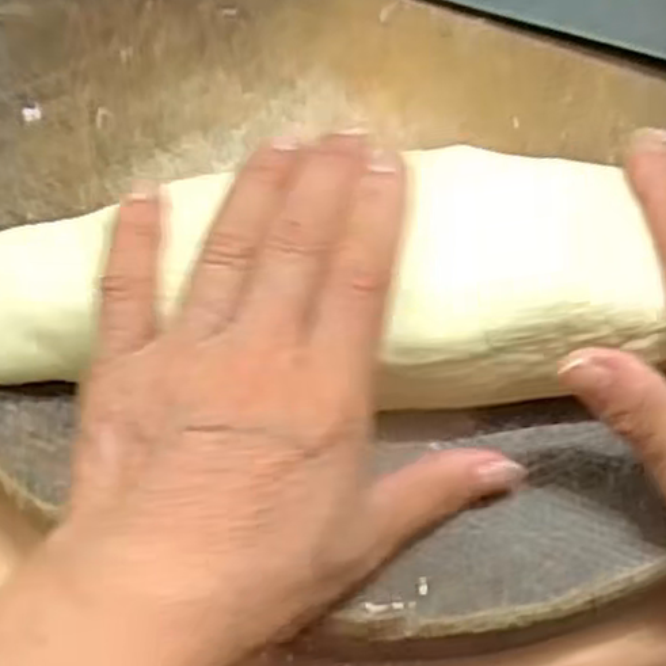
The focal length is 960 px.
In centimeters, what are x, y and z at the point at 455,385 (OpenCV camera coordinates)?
(3.5, 1.5, 27.2)

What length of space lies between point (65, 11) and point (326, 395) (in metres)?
0.217

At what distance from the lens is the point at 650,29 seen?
0.366m

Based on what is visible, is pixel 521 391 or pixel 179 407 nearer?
pixel 179 407

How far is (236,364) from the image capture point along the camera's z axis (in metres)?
0.250

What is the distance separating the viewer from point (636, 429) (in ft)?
0.843

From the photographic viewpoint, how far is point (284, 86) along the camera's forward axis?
1.202 feet

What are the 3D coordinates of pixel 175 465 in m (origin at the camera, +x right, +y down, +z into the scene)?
(-0.038, 0.033, 0.237)

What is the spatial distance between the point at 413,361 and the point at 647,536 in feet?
0.292

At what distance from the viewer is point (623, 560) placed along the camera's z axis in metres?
0.272

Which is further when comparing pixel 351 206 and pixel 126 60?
pixel 126 60

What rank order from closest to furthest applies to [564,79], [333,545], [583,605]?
[333,545]
[583,605]
[564,79]

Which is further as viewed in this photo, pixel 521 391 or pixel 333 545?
pixel 521 391

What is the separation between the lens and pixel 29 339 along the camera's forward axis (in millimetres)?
291

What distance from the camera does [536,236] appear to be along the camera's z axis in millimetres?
279

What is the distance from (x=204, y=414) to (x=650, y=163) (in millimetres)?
152

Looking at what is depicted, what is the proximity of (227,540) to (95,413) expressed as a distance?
0.052m

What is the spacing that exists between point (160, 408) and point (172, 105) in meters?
0.154

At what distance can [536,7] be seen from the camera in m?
0.378

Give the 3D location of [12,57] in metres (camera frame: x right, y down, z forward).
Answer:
(-0.115, -0.099, 0.374)

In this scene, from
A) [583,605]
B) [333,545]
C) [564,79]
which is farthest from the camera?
[564,79]

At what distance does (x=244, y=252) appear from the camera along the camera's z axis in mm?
263

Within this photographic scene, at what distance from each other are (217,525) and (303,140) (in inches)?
4.64
